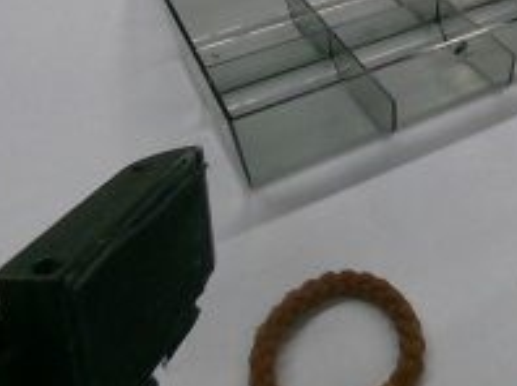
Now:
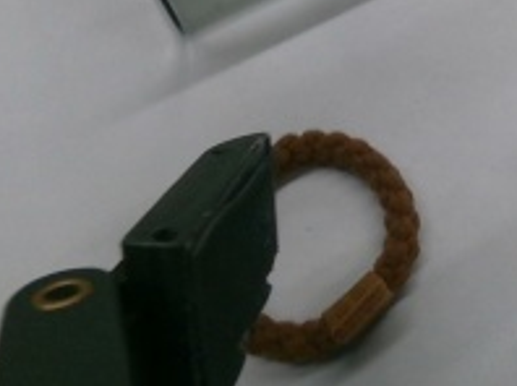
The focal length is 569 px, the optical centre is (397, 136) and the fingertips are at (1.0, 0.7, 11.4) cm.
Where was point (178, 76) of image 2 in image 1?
[243, 220]
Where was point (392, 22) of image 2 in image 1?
[411, 187]
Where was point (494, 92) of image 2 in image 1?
[487, 247]
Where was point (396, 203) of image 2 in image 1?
[409, 330]
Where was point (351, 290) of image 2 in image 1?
out of view
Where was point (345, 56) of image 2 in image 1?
[374, 212]
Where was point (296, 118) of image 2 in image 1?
[334, 259]
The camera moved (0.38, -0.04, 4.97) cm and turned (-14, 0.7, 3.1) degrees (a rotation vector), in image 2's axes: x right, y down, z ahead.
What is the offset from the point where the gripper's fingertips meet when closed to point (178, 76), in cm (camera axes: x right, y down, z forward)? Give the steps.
Same point in image 1: (243, 220)
Lens distortion: small
With the camera's turn undone = (243, 220) rotated by (14, -0.7, -3.1) degrees = (238, 89)
Parallax in x = 238 - 178 = 60 px
Pixels from centre = 238 - 397 = -159 px
Depth = (focal length * move right - pixels from centre * move ahead) / parallax = (569 * 0.38 - (-159) * 4.97) / 60 = (216.22 - (-790.23)) / 60 = 1006.45 / 60 = 16.8 cm
Right of the camera = (x - centre x) * depth / focal length = (178 - 397) * 16.8 / 569 = -6.5 cm
Down from the camera = (y - centre y) * depth / focal length = (76 - 136) * 16.8 / 569 = -1.8 cm
Offset = (right, down, depth) - fingertips = (-6.5, -1.8, 16.8) - (1.0, 0.7, 11.4) = (-7.5, -2.5, 5.4) cm
If I closed now, would that point be between the fingertips? no
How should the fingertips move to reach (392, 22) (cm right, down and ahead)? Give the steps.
Same point in image 1: (411, 187)
Lens distortion: small
With the camera's turn undone = (411, 187) rotated by (14, -0.7, -3.1) degrees = (403, 47)
Parallax in y = 47 - 22 = 25 px
Pixels from centre = 47 - 136 = -89 px
Depth = (focal length * move down - pixels from centre * move ahead) / parallax = (569 * (-0.04) - (-89) * 4.97) / 25 = (-22.76 - (-442.33)) / 25 = 419.57 / 25 = 16.8 cm
Right of the camera = (x - centre x) * depth / focal length = (392 - 397) * 16.8 / 569 = -0.1 cm
Down from the camera = (y - centre y) * depth / focal length = (22 - 136) * 16.8 / 569 = -3.4 cm
Offset = (right, down, depth) - fingertips = (-0.1, -3.4, 16.8) - (1.0, 0.7, 11.4) = (-1.1, -4.1, 5.4) cm
If I closed now, would that point be between the fingertips? no
